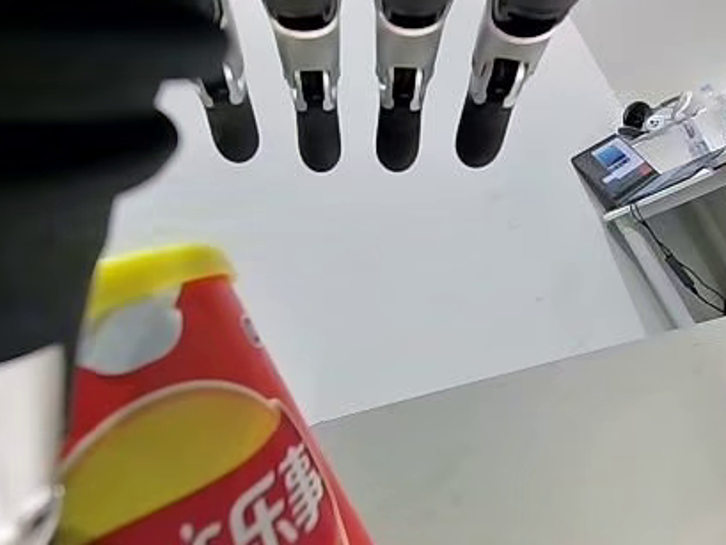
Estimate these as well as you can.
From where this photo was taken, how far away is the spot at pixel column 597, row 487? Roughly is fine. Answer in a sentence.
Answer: The camera sees the spot at pixel column 597, row 487 at a depth of 304 millimeters.
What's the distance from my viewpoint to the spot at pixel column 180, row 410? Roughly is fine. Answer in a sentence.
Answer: From the lens, the spot at pixel column 180, row 410 is about 71 millimeters away.
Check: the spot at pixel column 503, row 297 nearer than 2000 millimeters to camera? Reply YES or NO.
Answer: YES
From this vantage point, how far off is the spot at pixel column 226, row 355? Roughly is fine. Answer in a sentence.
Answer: From the viewpoint of this photo, the spot at pixel column 226, row 355 is 77 millimeters away.
